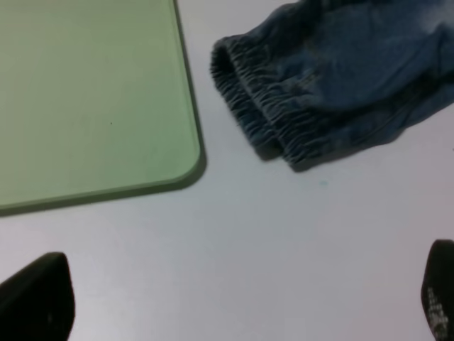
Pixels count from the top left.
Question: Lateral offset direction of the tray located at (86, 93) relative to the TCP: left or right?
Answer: left

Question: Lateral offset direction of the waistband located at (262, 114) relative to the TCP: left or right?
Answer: right

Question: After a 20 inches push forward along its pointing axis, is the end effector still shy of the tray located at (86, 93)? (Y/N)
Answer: N

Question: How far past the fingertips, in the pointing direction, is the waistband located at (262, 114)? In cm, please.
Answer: 19.0

